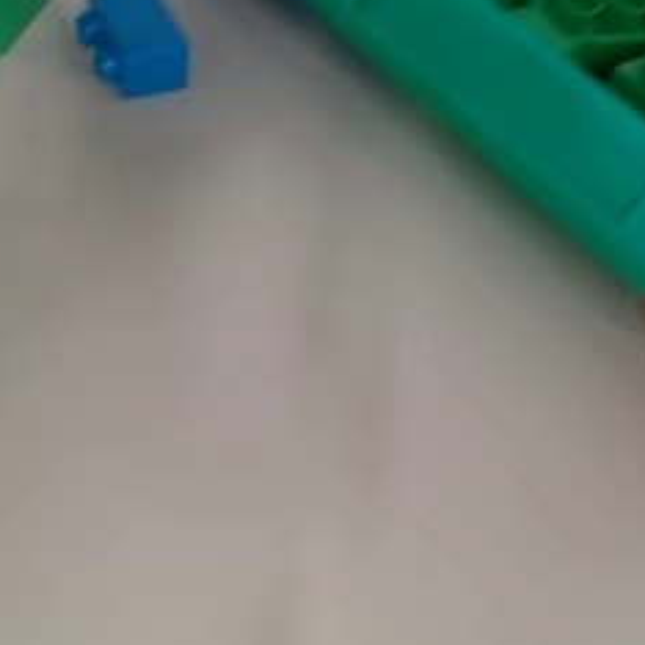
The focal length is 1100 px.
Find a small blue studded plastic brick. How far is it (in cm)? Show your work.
Position in the image: (136, 39)
Endpoints: (95, 63), (175, 19)
Size in pixels = √((175 − 95)² + (63 − 19)²) = 91 px
Actual size ≈ 2.5 cm
Distance from the camera = focal length × actual size / size in pixels = 1100 × 2.5 / 91 = 30.2 cm
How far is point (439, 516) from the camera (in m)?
0.221
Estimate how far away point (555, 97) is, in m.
0.253
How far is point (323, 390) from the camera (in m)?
0.240
